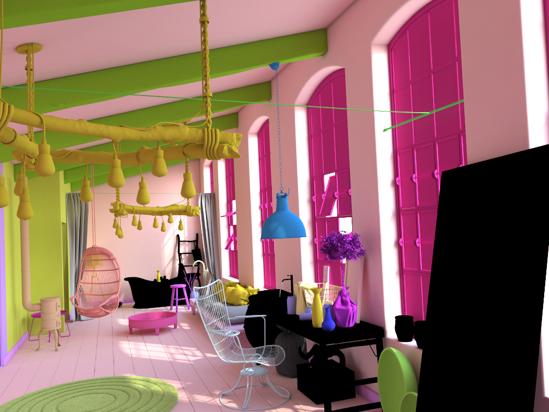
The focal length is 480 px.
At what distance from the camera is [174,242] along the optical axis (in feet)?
42.8

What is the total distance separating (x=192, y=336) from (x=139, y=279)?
4.47 metres

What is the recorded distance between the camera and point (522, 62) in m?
3.00

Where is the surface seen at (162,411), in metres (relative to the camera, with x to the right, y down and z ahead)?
(-1.11, 1.98, 4.71)

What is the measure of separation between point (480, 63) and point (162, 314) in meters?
7.56

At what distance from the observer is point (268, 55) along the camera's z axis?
17.5 ft

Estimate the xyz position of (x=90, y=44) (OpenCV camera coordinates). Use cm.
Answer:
(-157, -142, 405)

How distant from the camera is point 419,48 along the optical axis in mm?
4318

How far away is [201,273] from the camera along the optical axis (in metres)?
13.3

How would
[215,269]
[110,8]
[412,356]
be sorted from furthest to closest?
[215,269] > [412,356] > [110,8]

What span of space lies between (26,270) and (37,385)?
238cm

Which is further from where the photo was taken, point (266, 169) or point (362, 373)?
point (266, 169)

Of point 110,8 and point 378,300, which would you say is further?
point 378,300

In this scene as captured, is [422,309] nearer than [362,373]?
Yes

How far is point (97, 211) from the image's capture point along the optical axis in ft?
40.8

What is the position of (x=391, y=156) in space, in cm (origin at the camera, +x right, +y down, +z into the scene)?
(116, -54, 471)

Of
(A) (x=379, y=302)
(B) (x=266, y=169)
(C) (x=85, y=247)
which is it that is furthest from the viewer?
(C) (x=85, y=247)

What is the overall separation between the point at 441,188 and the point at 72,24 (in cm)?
308

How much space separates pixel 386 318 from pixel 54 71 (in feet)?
12.8

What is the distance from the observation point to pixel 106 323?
9.74 metres

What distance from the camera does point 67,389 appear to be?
549cm

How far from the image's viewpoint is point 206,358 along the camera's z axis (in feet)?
22.2

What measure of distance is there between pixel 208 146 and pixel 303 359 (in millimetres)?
3313
